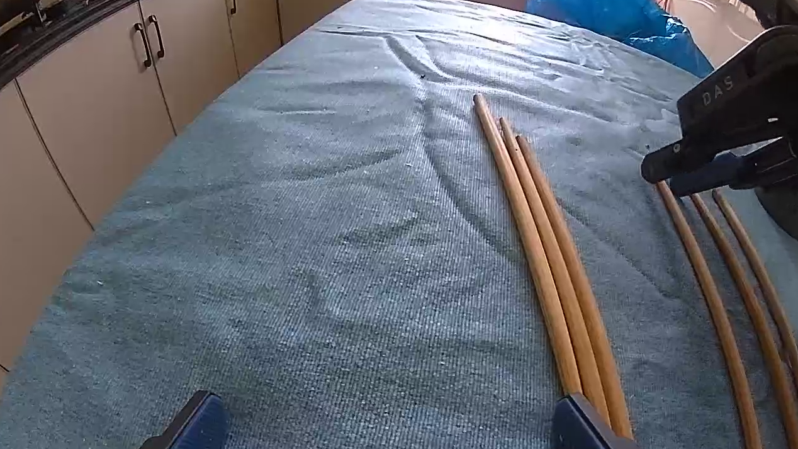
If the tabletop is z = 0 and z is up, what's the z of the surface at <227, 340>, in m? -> 0.000m
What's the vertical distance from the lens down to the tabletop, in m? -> 0.113m
